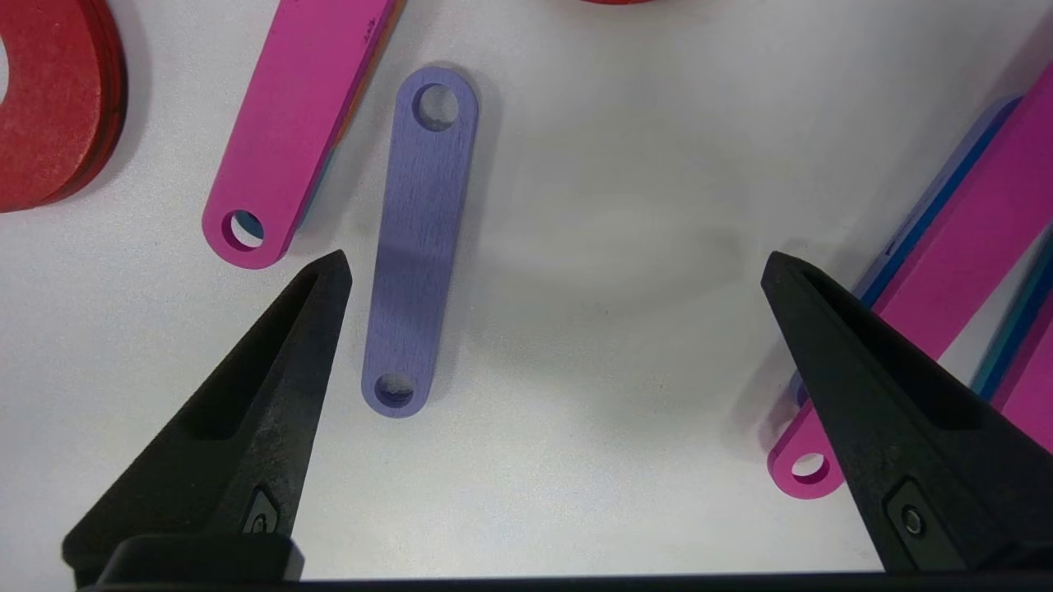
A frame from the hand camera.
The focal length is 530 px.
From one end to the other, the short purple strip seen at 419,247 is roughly 9 centimetres.
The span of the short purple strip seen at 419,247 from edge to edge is 2 centimetres.
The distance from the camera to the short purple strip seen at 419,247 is 13 centimetres.
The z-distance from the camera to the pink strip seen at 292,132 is 12 centimetres.
